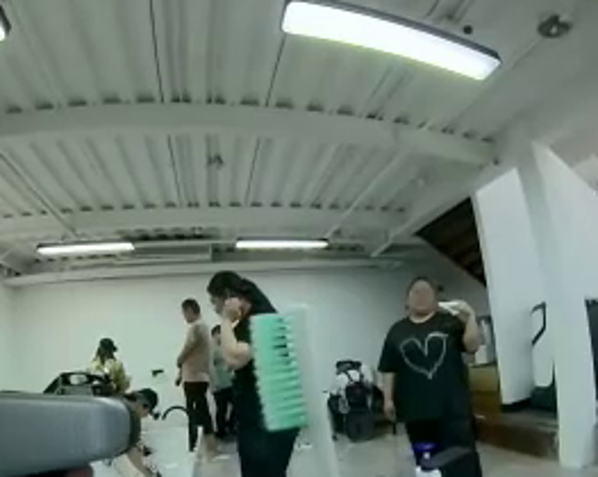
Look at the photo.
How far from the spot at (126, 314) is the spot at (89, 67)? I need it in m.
Roughly 3.643 metres.

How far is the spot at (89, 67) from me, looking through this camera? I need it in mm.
Its depth is about 1931 millimetres.

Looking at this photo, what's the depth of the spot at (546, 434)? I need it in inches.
79.6 inches, roughly.

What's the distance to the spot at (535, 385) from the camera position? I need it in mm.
Roughly 2663 millimetres.

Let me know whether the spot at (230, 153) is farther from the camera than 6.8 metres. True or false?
false

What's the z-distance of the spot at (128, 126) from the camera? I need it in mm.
2253 millimetres, roughly.

